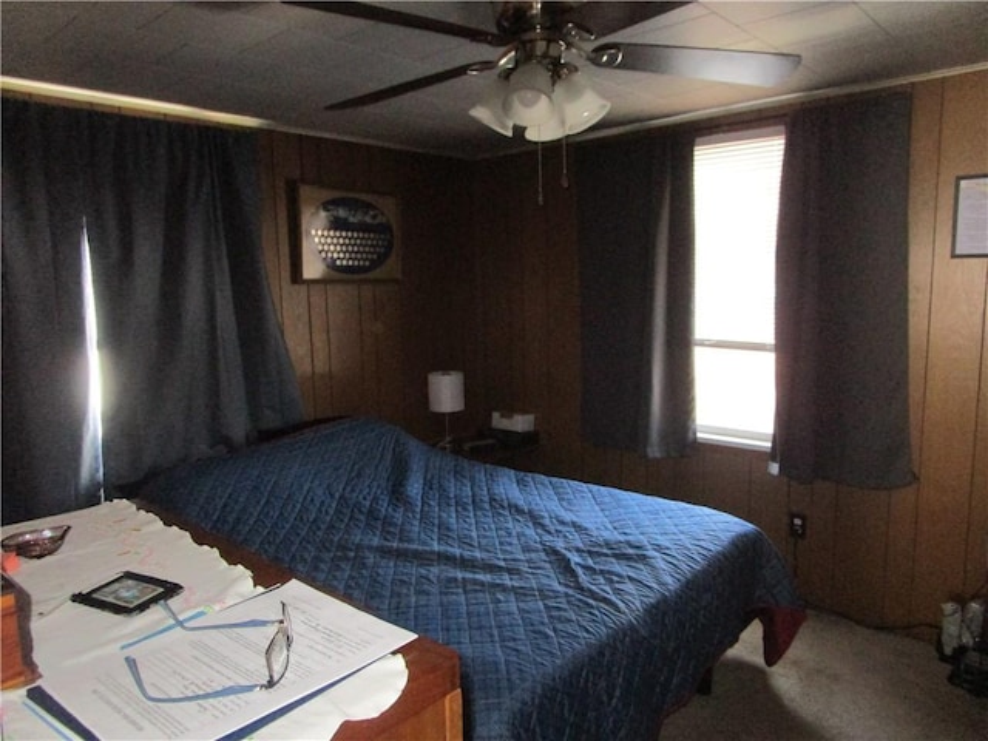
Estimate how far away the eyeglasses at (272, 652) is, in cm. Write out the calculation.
Opposite edges: (124, 658), (290, 657)
True size ≈ 27.3 cm
Size in the image = √((290 − 124)² + (658 − 657)²) = 166 px
Focal length ≈ 650 px
Depth = focal length × true size ÷ size in the image = 650 × 27.3 ÷ 166 = 106.9 cm
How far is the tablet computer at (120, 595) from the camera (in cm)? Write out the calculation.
Opposite edges: (71, 600), (183, 586)
True size ≈ 23.0 cm
Size in the image = √((183 − 71)² + (600 − 586)²) = 113 px
Depth = focal length × true size ÷ size in the image = 650 × 23.0 ÷ 113 = 132.3 cm
